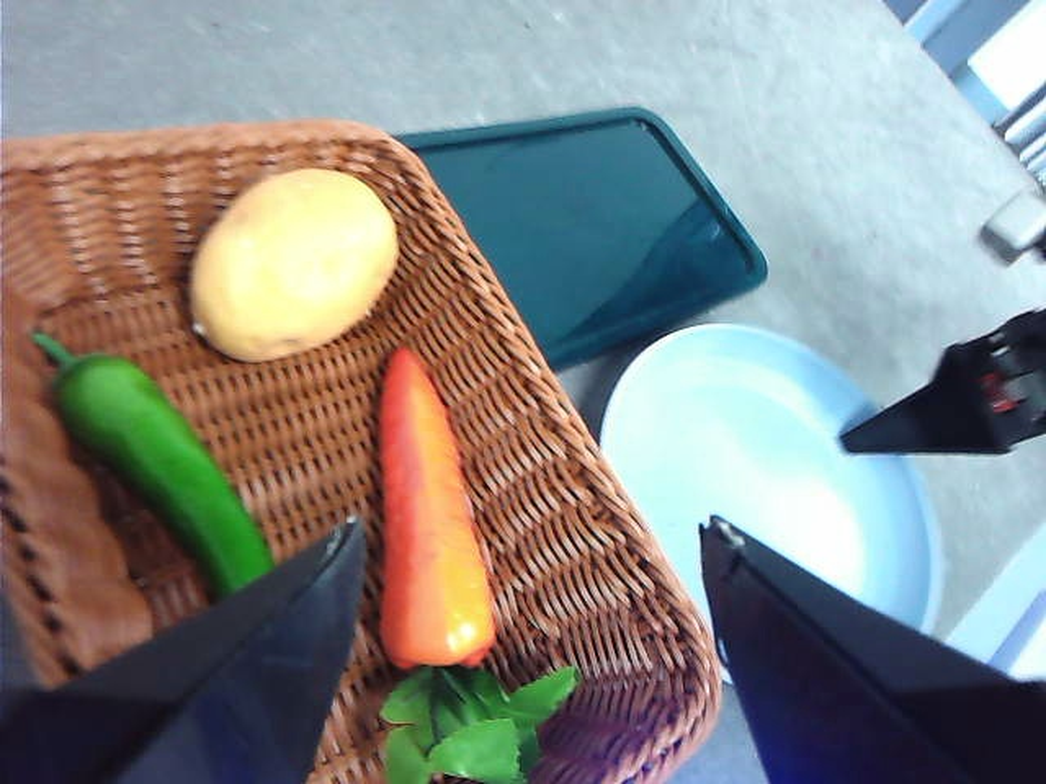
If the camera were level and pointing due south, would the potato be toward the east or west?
east
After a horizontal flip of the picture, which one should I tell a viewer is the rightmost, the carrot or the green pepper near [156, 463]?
the green pepper
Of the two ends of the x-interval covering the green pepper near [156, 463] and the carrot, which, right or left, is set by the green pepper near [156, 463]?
left
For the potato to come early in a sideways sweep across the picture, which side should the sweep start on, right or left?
left
